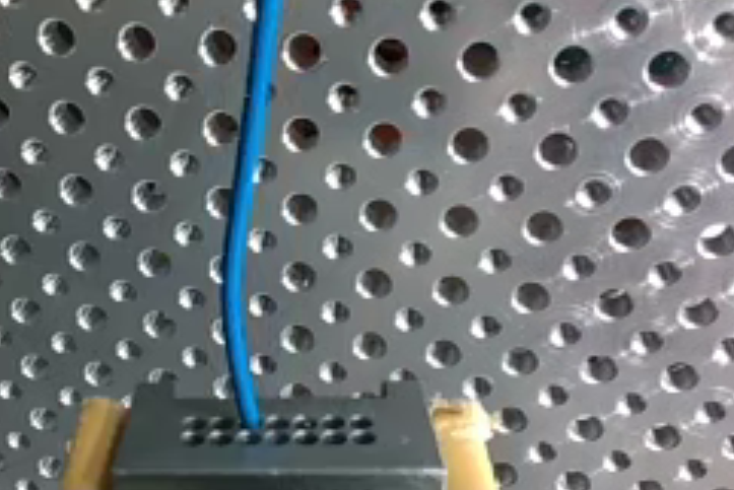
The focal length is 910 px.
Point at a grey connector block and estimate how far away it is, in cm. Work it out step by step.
Location: (321, 476)
Opposite edges: (117, 459), (440, 459)
Span in pixels = 440 − 117 = 323 px
Actual span ≈ 3.8 cm
Depth = focal length × actual span / span in pixels = 910 × 3.8 / 323 = 10.7 cm
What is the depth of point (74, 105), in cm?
23.2
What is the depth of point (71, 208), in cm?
24.8
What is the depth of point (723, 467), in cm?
25.3
